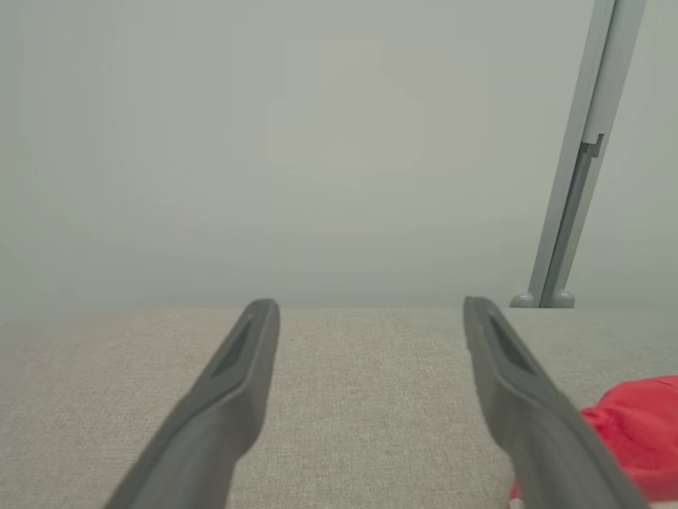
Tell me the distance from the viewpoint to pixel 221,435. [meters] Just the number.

0.072

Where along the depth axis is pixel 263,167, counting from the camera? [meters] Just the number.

0.664

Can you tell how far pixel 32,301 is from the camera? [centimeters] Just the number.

72.7

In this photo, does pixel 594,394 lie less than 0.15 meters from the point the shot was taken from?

No.

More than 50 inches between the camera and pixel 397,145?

No.

